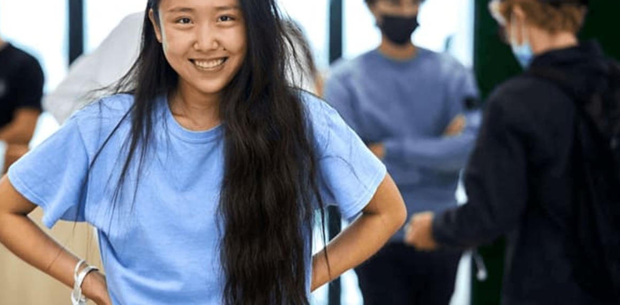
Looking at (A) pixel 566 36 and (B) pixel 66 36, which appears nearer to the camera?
(A) pixel 566 36

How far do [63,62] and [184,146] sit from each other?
367cm

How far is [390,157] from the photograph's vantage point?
3.28 m

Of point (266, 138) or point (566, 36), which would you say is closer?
point (266, 138)

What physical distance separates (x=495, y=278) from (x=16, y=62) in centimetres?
208

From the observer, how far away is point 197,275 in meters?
1.55

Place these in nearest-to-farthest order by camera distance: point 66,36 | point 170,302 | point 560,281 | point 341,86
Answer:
point 170,302
point 560,281
point 341,86
point 66,36

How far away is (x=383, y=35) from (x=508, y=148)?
3.44ft

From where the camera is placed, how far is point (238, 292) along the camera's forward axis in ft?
5.11

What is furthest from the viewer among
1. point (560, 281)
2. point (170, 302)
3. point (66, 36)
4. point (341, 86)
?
point (66, 36)

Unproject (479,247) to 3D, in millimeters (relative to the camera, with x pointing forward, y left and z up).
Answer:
(4500, -682, -381)

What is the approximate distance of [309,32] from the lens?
16.6 feet

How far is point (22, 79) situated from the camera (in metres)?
4.33

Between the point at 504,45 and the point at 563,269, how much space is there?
7.11 feet

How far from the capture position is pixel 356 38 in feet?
17.0

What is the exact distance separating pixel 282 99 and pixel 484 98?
120 inches

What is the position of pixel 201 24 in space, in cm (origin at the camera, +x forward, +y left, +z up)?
(157, 15, 18)

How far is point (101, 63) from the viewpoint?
2439 millimetres

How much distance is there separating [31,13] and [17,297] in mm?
1596

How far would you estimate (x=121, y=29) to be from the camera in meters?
2.40

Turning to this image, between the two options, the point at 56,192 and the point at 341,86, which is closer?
the point at 56,192

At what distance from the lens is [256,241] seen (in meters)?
1.58

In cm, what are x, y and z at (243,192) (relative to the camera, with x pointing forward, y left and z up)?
(156, 9, -6)
